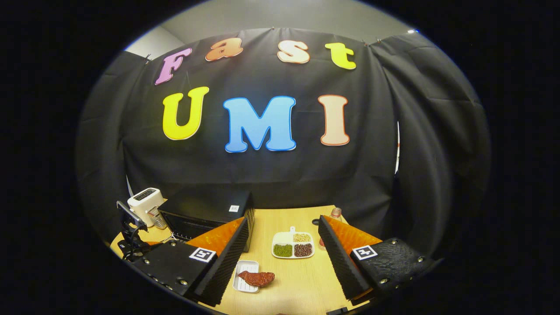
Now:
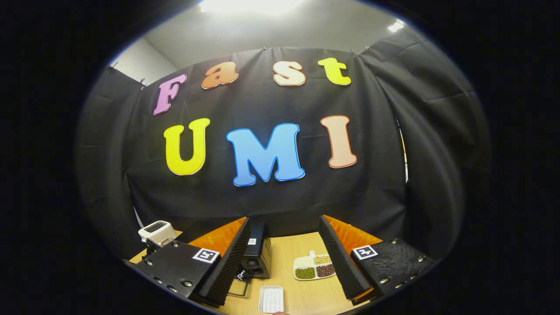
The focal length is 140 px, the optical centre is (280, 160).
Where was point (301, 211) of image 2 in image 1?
[287, 184]
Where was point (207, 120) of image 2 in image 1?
[206, 89]
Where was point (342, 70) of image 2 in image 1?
[349, 55]
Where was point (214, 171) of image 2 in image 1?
[207, 136]
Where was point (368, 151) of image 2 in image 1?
[361, 135]
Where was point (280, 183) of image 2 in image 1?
[270, 153]
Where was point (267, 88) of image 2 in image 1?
[270, 63]
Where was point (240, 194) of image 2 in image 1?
[230, 161]
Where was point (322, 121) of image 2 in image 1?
[319, 99]
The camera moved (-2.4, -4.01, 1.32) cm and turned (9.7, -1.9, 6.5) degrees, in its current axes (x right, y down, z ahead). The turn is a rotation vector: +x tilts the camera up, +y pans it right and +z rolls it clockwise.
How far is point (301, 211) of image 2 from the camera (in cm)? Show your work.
Match in image 1: (287, 184)
Lens distortion: too large to triangulate
Depth by eye ≈ 62.8 cm
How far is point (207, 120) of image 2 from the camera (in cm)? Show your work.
Match in image 1: (206, 89)
Lens distortion: too large to triangulate
Depth by eye ≈ 58.9 cm
